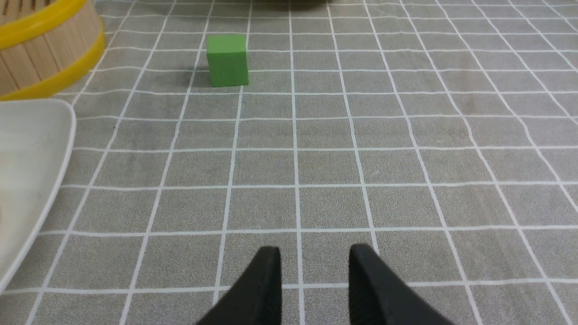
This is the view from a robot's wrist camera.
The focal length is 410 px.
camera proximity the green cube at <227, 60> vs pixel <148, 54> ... green cube at <227, 60>
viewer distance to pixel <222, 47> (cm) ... 37.4
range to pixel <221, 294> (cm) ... 22.9
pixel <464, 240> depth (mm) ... 260
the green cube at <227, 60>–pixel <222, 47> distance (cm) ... 1.3
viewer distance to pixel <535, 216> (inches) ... 10.8
